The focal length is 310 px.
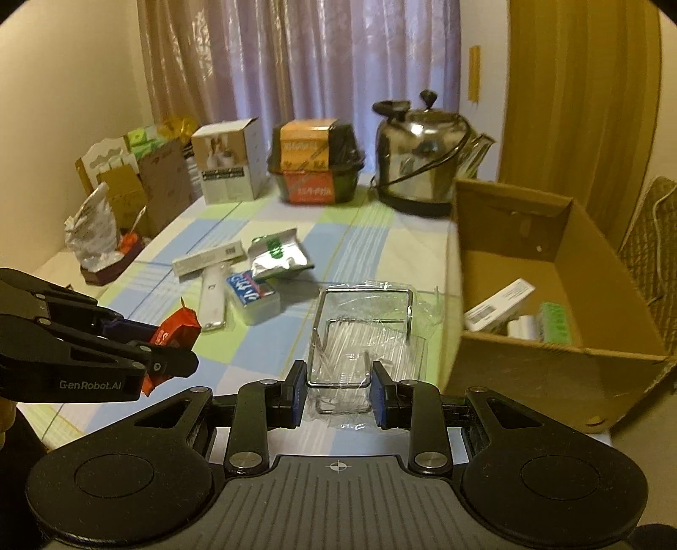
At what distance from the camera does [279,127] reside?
0.581 m

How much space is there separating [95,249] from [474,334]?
135.9cm

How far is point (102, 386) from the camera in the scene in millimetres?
106

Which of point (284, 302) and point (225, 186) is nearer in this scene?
point (284, 302)

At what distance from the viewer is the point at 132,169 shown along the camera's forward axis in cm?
103.7

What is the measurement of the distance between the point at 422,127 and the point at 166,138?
1318mm

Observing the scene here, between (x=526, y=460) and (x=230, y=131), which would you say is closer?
(x=526, y=460)

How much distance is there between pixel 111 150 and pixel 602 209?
210.9 cm

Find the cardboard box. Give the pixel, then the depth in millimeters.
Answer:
(550, 372), 201 millimeters

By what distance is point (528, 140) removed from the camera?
24.88 inches

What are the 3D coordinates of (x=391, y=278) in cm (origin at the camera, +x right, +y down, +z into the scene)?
(7.9, -2.2, 47.1)

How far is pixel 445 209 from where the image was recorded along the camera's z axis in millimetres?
591

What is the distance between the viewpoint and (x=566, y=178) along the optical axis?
658mm

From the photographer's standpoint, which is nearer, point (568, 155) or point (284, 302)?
point (284, 302)

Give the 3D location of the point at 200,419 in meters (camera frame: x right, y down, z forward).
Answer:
(-0.037, 0.034, 0.073)

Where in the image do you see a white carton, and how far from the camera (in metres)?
[499,311], 0.299 metres

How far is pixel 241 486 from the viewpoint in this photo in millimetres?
49

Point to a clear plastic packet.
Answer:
(364, 330)

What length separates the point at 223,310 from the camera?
0.421 m

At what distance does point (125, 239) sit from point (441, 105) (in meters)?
1.574
